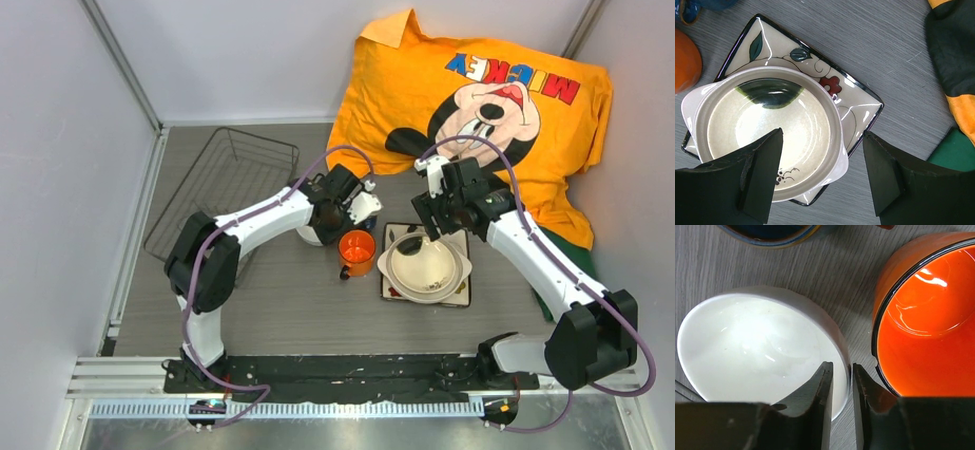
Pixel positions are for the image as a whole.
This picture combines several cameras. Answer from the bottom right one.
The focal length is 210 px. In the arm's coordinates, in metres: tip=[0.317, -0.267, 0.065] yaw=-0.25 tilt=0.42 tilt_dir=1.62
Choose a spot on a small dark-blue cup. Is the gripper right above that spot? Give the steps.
Small dark-blue cup: at (771, 225)
Going straight down, the gripper lands at: (849, 337)
Offset right in the picture ≈ -0.038 m
Offset up in the picture ≈ 0.088 m
Picture right, in the arm's axes = (cos(yaw), sin(yaw)) = (cos(-0.25), sin(-0.25)) = (0.969, -0.247)
Picture up, in the arm's axes = (-sin(yaw), cos(yaw)) = (0.247, 0.969)
Move = offset right * picture right + offset up * picture up = -0.038 * (0.969, -0.247) + 0.088 * (0.247, 0.969) = (-0.015, 0.095) m
Goal = tip + move = (0.317, -0.267) + (-0.015, 0.095) = (0.302, -0.172) m
Length of the move = sqrt((-0.015)^2 + 0.095^2) = 0.096 m
Lined up (within 0.02 m)? 0.096 >= 0.02, so no
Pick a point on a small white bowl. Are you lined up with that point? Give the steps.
Small white bowl: at (755, 351)
Going straight down, the gripper lands at: (849, 337)
Offset right in the picture ≈ -0.081 m
Offset up in the picture ≈ -0.008 m
Picture right, in the arm's axes = (cos(yaw), sin(yaw)) = (cos(-0.25), sin(-0.25)) = (0.969, -0.247)
Picture up, in the arm's axes = (-sin(yaw), cos(yaw)) = (0.247, 0.969)
Move = offset right * picture right + offset up * picture up = -0.081 * (0.969, -0.247) + (-0.008) * (0.247, 0.969) = (-0.080, 0.012) m
Goal = tip + move = (0.317, -0.267) + (-0.080, 0.012) = (0.237, -0.255) m
Length of the move = sqrt((-0.080)^2 + 0.012^2) = 0.081 m
Lined up (within 0.02 m)? 0.081 >= 0.02, so no
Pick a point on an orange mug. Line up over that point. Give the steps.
Orange mug: at (943, 319)
Going straight down, the gripper lands at: (849, 337)
Offset right in the picture ≈ 0.075 m
Offset up in the picture ≈ 0.025 m
Picture right, in the arm's axes = (cos(yaw), sin(yaw)) = (cos(-0.25), sin(-0.25)) = (0.969, -0.247)
Picture up, in the arm's axes = (-sin(yaw), cos(yaw)) = (0.247, 0.969)
Move = offset right * picture right + offset up * picture up = 0.075 * (0.969, -0.247) + 0.025 * (0.247, 0.969) = (0.079, 0.006) m
Goal = tip + move = (0.317, -0.267) + (0.079, 0.006) = (0.396, -0.261) m
Length of the move = sqrt(0.079^2 + 0.006^2) = 0.079 m
Lined up before the move (within 0.02 m)? 0.079 >= 0.02, so no
